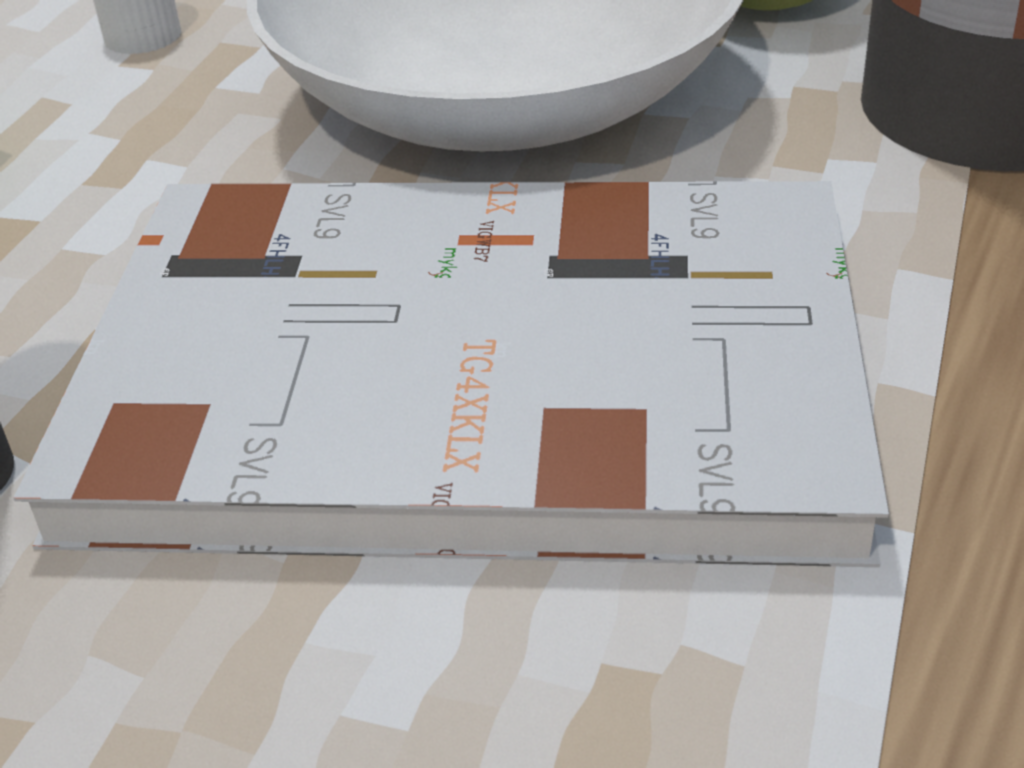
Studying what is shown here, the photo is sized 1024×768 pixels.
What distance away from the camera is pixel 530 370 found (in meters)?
0.314

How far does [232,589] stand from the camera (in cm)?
29.0

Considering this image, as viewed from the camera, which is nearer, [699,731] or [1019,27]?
[699,731]

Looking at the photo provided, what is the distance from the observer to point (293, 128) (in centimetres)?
43.4

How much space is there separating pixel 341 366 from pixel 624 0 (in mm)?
201

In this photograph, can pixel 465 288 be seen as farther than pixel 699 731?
Yes

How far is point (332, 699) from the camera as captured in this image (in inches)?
10.53

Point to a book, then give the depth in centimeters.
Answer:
(474, 378), 31.3 centimeters

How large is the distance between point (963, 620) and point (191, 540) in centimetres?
15.8

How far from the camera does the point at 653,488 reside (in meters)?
0.284

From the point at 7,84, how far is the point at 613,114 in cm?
21.2

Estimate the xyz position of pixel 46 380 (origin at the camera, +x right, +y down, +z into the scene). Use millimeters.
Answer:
(-114, -1, 346)

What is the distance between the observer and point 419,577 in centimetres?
29.0

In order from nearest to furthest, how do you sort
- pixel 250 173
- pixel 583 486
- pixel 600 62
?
1. pixel 583 486
2. pixel 250 173
3. pixel 600 62

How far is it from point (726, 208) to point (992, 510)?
0.347 feet

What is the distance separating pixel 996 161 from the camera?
0.392 metres

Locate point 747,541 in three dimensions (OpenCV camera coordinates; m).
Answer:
(0.048, 0.032, 0.285)

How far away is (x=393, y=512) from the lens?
11.34 inches
